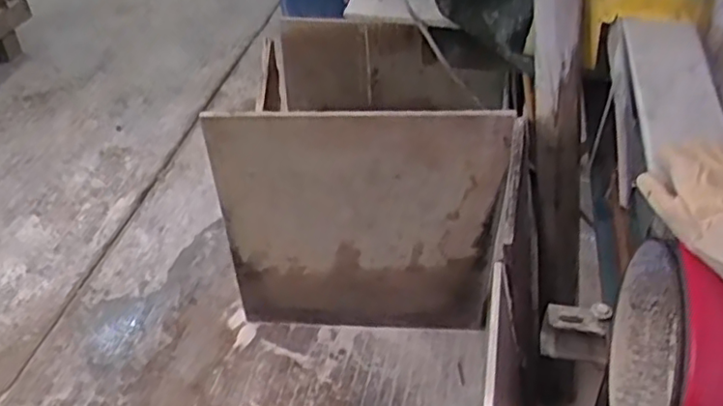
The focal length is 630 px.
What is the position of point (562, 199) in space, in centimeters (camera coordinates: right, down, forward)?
(37.8, -0.6, 119.5)

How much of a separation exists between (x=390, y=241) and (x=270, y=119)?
0.373 meters

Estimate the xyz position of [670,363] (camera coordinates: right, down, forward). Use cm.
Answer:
(40.6, 21.2, 83.2)

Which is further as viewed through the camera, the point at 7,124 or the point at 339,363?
the point at 7,124

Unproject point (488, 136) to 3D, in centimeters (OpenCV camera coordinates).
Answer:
(22.2, -11.5, 110.4)

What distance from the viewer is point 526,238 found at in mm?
1130

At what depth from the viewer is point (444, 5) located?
111.6 centimetres

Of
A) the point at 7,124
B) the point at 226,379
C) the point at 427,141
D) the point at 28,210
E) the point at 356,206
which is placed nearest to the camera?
the point at 427,141

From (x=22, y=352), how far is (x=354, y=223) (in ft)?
2.762

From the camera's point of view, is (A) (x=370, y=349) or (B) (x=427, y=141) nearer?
(B) (x=427, y=141)

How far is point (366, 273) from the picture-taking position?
1.364m

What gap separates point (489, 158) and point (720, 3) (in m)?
0.435

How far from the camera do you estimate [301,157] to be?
115.2 centimetres

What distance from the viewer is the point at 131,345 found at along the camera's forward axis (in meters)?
1.467

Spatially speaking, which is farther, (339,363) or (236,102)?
(236,102)

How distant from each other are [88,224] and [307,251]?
0.769 metres

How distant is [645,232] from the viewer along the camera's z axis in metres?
1.068

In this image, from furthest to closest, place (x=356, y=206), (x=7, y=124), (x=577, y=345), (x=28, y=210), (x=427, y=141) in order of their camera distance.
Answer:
(x=7, y=124)
(x=28, y=210)
(x=356, y=206)
(x=427, y=141)
(x=577, y=345)

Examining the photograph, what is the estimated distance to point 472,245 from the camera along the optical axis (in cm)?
130.2

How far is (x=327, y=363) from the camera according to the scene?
142.5 cm

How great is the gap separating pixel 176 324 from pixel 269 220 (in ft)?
1.401

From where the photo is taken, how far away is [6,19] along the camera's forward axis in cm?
230.3

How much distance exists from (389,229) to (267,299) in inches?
13.60
